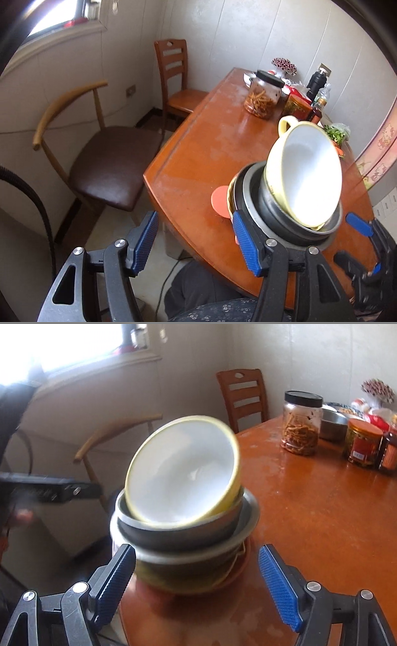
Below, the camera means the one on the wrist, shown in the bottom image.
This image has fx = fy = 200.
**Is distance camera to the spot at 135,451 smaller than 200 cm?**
yes

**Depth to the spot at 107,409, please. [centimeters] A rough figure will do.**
86 cm

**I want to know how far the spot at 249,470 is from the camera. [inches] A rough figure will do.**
15 in

